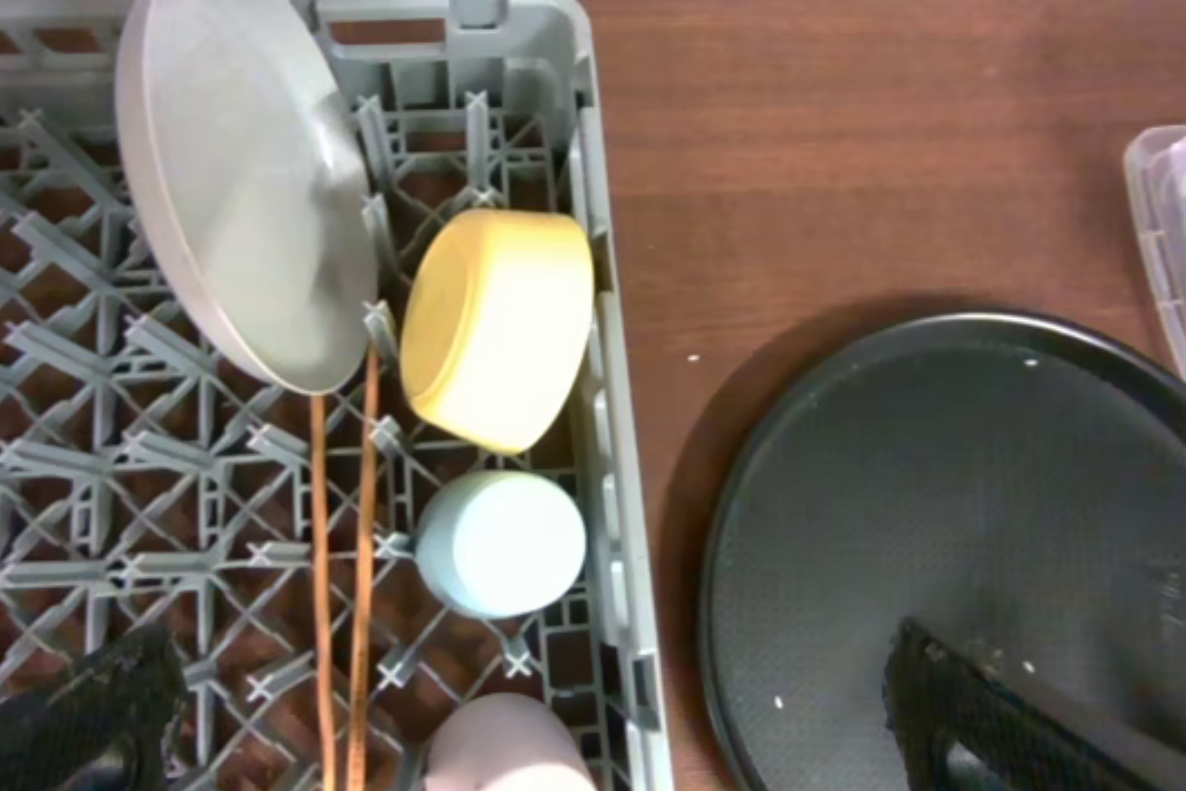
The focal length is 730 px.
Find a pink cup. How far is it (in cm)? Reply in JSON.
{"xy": [503, 756], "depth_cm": 29.6}
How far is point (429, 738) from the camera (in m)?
0.366
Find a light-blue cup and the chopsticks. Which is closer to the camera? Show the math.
Light-blue cup: pixel (501, 539), depth ≈ 30.0 cm
Chopsticks: pixel (365, 584), depth ≈ 37.1 cm
Comparison: 30.0 < 37.1
Answer: light-blue cup
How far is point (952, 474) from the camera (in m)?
0.427
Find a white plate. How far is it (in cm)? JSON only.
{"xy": [244, 202], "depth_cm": 33.1}
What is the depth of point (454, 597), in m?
0.324
